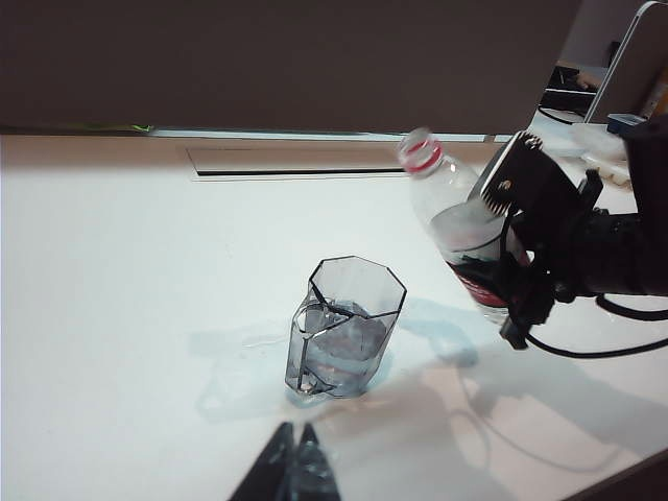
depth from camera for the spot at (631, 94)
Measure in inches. 46.1
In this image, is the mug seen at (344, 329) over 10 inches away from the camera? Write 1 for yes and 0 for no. 1
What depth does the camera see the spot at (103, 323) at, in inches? 16.9
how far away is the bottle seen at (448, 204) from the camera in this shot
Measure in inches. 14.2
